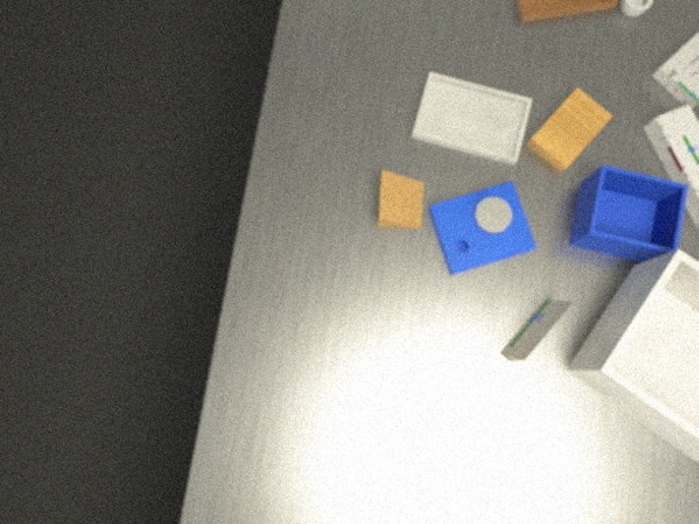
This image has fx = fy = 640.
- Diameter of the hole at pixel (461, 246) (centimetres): 1.4
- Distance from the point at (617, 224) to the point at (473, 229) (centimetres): 16.4
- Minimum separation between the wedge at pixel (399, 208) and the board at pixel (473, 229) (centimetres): 0.6
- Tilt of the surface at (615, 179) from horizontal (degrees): 89
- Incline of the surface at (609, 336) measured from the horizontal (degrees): 90
